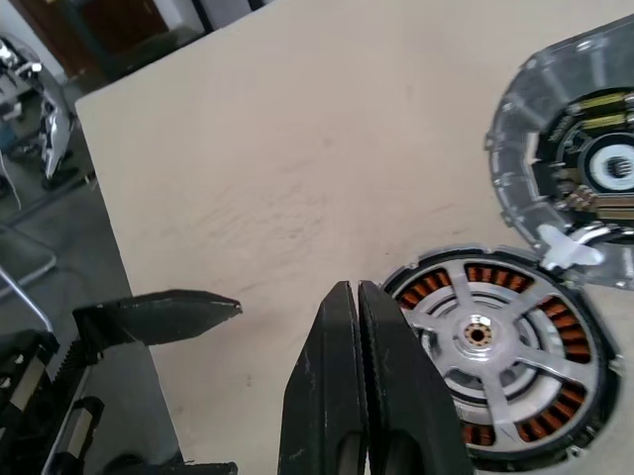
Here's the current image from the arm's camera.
Quick one: how much further out is the spot at pixel column 219, row 253 than the spot at pixel column 480, row 366 in cm? Answer: 12.0
Is the separation between the spot at pixel column 19, row 345 and the camera under 30 centimeters? Answer: Yes.
Please tell me the depth of the spot at pixel column 68, row 425 as seen from the camera. (Unit: cm) Answer: 15.1
If I'm looking through this camera, how far away is the spot at pixel column 429, row 293 in cm? Answer: 17.7
How far away from the viewer does the spot at pixel column 528, row 255 sit in cm? Answer: 16.8
From this vantage point, how far off is the spot at pixel column 349, row 261 in cm? Answer: 23.2
Tell me the distance between the spot at pixel column 480, row 366 and the spot at pixel column 528, row 255. (Unit: cm) Answer: 5.4
